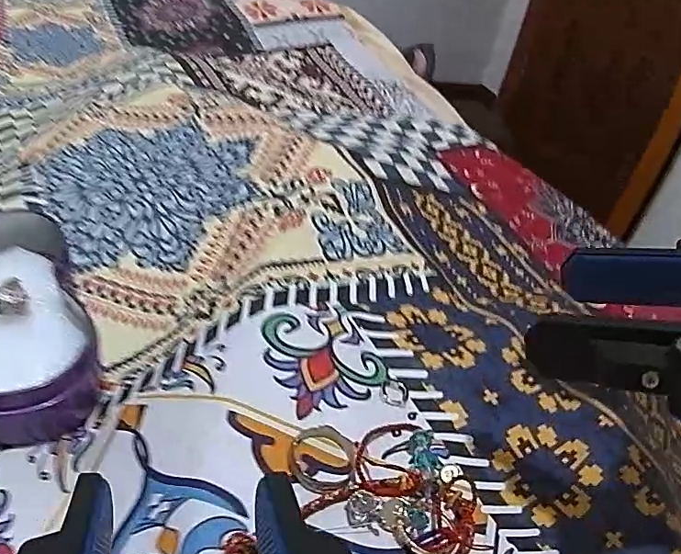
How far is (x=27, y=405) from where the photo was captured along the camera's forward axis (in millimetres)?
169

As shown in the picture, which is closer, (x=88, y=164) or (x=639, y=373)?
(x=639, y=373)

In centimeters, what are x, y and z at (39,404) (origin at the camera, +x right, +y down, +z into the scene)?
(-10.4, 4.4, 17.3)

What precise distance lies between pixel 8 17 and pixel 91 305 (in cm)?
54.1

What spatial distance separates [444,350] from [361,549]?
0.094 m

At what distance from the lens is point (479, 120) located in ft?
7.028

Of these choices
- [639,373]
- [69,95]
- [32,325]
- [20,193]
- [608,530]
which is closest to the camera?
[639,373]

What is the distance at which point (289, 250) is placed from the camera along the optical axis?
9.66 inches

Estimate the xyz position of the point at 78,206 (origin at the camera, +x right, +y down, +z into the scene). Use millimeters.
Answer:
(-134, -40, 270)

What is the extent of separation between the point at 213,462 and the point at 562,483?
0.121m

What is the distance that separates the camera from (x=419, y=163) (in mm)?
366

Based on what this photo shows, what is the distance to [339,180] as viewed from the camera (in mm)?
289

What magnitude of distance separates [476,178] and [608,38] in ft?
5.545

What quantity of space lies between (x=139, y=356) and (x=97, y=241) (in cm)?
7.6

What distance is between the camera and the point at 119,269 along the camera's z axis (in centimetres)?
25.3

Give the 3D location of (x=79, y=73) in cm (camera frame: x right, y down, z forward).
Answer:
(-24.3, -20.9, 49.0)

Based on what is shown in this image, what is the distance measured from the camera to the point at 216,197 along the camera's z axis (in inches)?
11.51

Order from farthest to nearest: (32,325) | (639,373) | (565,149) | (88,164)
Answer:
1. (565,149)
2. (88,164)
3. (32,325)
4. (639,373)

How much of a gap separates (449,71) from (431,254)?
2051 millimetres

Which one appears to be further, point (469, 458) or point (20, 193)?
point (20, 193)

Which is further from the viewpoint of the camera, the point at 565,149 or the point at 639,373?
the point at 565,149

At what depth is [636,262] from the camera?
0.172 metres

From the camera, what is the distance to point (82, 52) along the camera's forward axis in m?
0.550
